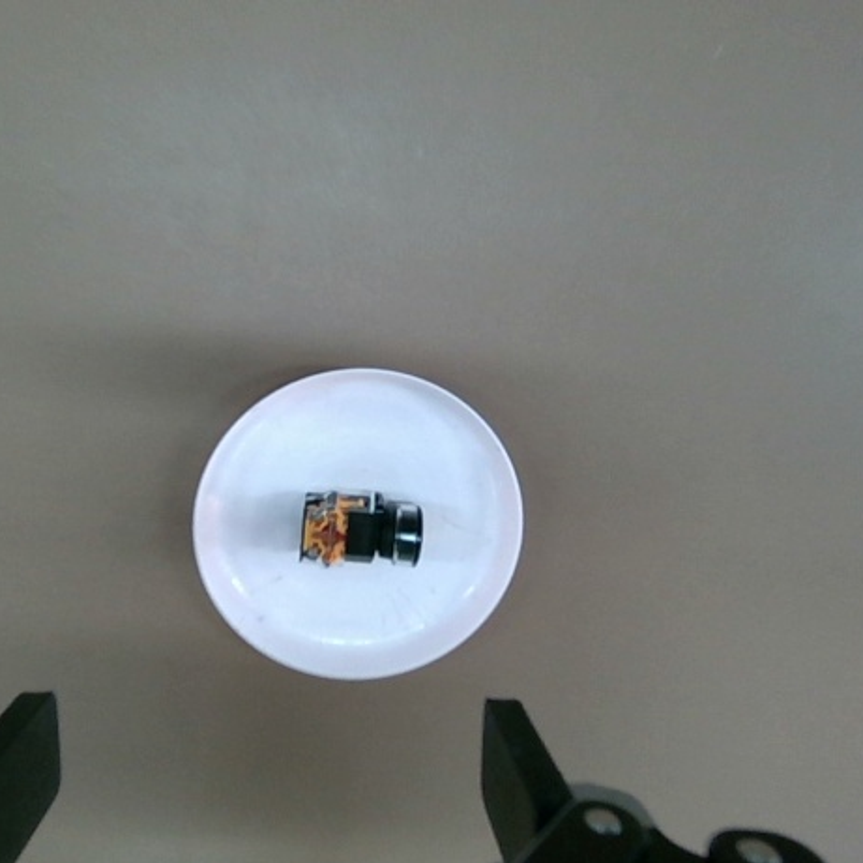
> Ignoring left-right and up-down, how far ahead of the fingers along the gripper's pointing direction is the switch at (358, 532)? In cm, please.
In the pointing direction, the distance still to close between the jaws and the switch at (358, 532) is 23.1 cm.
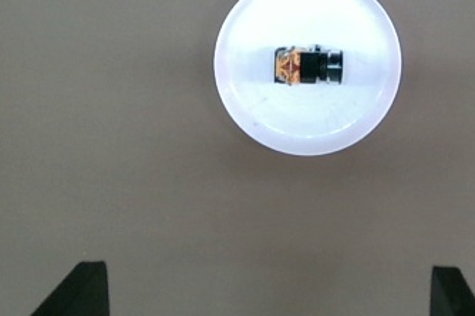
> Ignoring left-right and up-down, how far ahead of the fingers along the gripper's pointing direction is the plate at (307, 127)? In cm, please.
In the pointing direction, the distance still to close between the jaws and the plate at (307, 127) is 40.7 cm.
